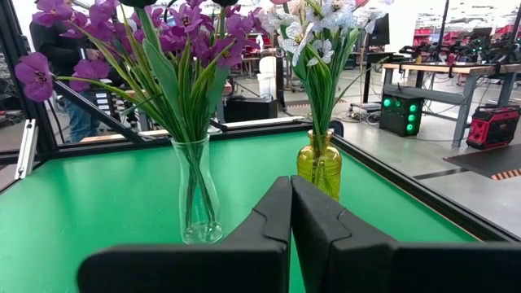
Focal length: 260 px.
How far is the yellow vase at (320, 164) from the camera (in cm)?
37.5
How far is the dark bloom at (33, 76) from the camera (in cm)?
20.3
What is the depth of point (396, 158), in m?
2.97
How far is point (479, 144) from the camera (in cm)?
318.5
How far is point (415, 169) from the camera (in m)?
2.67
